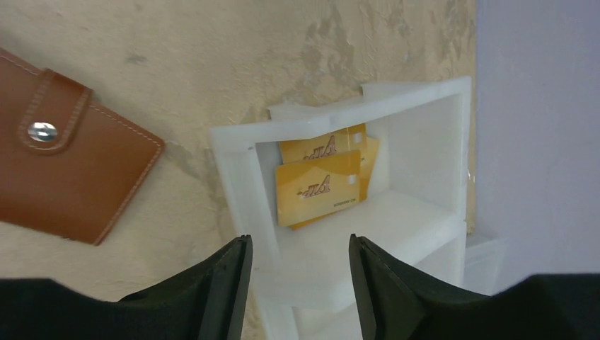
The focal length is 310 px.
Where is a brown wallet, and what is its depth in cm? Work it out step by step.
Pixel: (80, 155)
Edges: (26, 226), (86, 88)
Apparent size = sqrt((86 - 26)^2 + (226 - 88)^2) = 150 px
Actual size: about 8.1 cm
Depth = focal length * actual size / apparent size = 310 * 8.1 / 150 = 16.7 cm
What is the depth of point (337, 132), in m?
0.261
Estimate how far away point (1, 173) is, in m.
0.148
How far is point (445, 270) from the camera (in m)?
0.287
